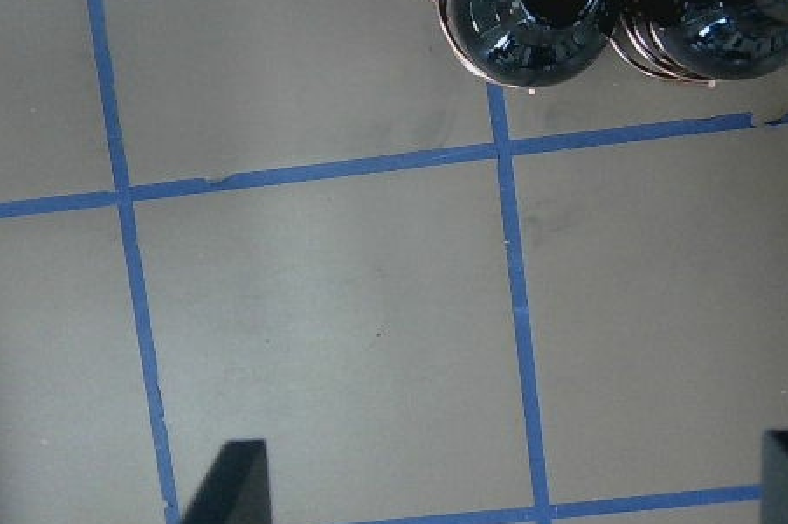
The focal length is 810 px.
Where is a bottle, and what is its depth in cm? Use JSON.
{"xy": [533, 6], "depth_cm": 24.8}
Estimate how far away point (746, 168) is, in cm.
50.2
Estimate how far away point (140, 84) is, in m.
0.513
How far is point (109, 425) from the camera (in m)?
0.534
